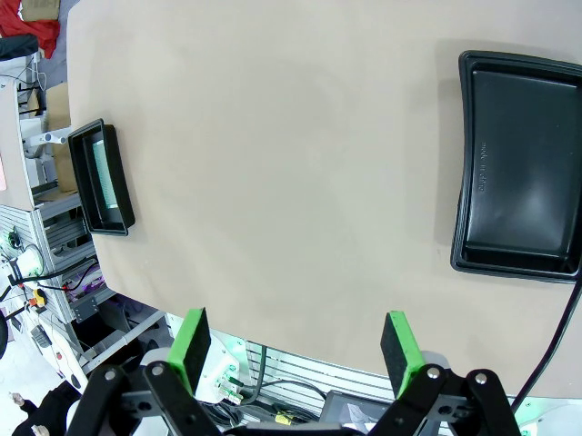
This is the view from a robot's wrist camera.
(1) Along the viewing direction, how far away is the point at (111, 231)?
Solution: 48.7 centimeters
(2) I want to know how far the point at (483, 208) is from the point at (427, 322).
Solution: 14.1 centimeters
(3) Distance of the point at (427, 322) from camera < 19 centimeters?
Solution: No
